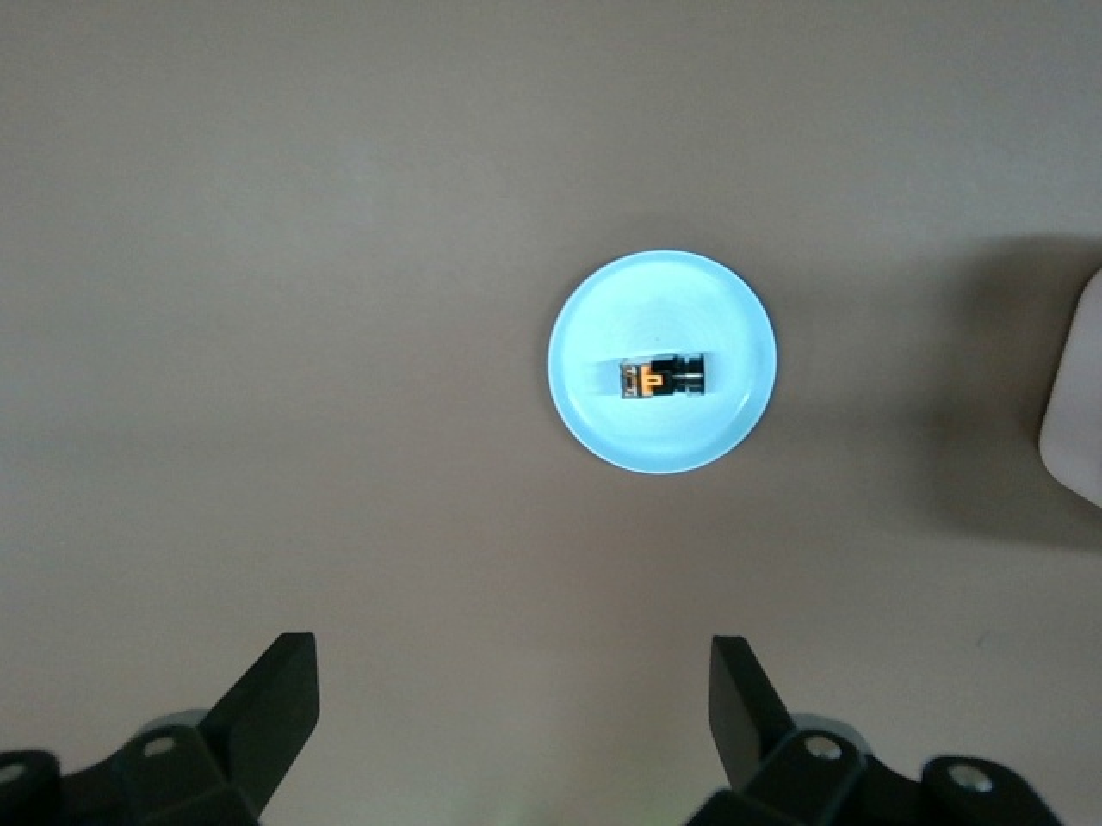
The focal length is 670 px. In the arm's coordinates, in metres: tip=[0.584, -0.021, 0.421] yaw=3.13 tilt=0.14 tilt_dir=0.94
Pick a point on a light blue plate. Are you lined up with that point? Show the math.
Light blue plate: pixel (656, 302)
Going straight down, the gripper lands at: (584, 394)
Offset right in the image ≈ 0.060 m
Offset up in the image ≈ 0.077 m
Image right, in the arm's axes = (cos(yaw), sin(yaw)) = (cos(3.13), sin(3.13)) = (-1.000, 0.012)
Image up, in the arm's axes = (-sin(yaw), cos(yaw)) = (-0.012, -1.000)
Move = offset right × image right + offset up × image up = 0.060 × (-1.000, 0.012) + 0.077 × (-0.012, -1.000) = (-0.061, -0.076) m
Goal = tip + move = (0.584, -0.021) + (-0.061, -0.076) = (0.523, -0.097) m
Distance to move = √((-0.061)² + (-0.076)²) = 0.097 m
Lined up (within 0.02 m)? 0.097 ≥ 0.02, so no
